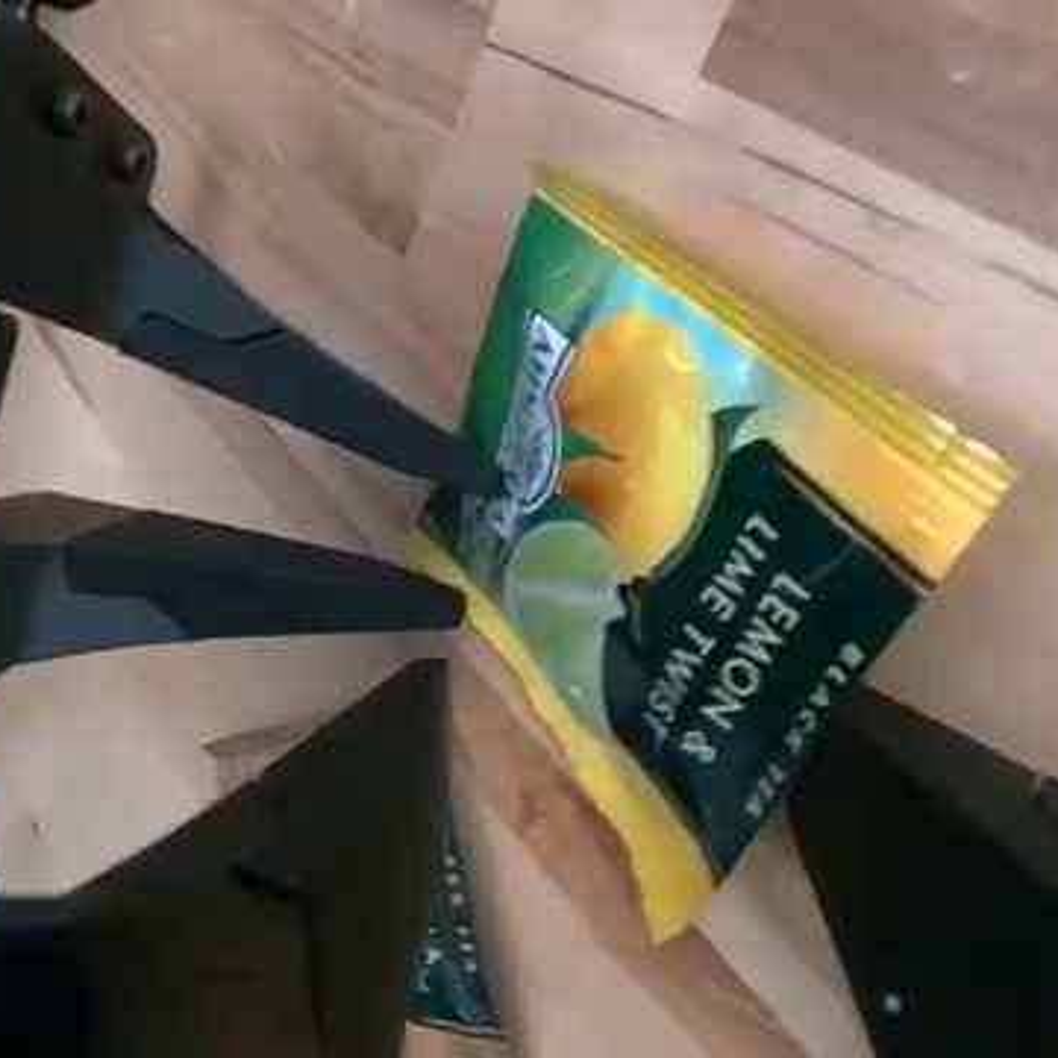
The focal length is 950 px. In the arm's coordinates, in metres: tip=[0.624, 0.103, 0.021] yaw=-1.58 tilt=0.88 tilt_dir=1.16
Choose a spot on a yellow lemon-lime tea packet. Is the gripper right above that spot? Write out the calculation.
Yellow lemon-lime tea packet: pixel (742, 504)
Spot straight below the gripper: (676, 680)
Gap right in the picture: about 0.009 m
Gap up in the picture: about 0.021 m
Picture right, in the arm's axes = (cos(yaw), sin(yaw)) = (cos(-1.58), sin(-1.58)) = (-0.009, -1.000)
Picture up, in the arm's axes = (-sin(yaw), cos(yaw)) = (1.000, -0.009)
Move = gap right * picture right + gap up * picture up = 0.009 * (-0.009, -1.000) + 0.021 * (1.000, -0.009) = (0.021, -0.009) m
New position = tip + move = (0.624, 0.103) + (0.021, -0.009) = (0.645, 0.094) m
Distance to move = sqrt(0.021^2 + (-0.009)^2) = 0.023 m
Lined up (within 0.02 m)? 0.023 >= 0.02, so no
